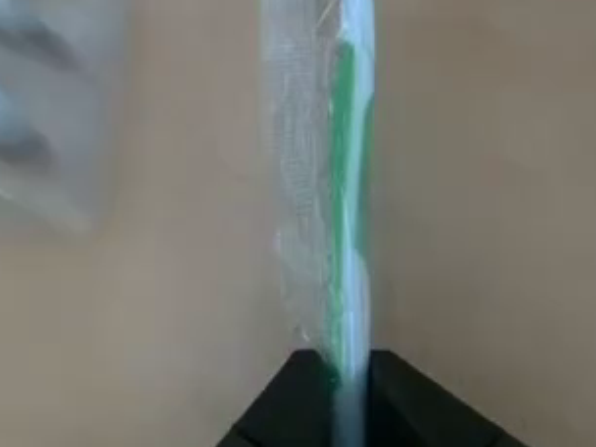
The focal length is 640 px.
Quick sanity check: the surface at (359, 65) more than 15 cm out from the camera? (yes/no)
no
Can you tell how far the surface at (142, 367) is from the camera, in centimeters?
About 10.9 cm from the camera.
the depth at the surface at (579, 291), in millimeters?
I'd estimate 105 mm.
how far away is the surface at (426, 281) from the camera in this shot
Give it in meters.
Close to 0.107 m.
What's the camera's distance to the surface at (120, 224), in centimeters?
11.3 cm.
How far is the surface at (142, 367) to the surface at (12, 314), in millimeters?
Roughly 26 mm.
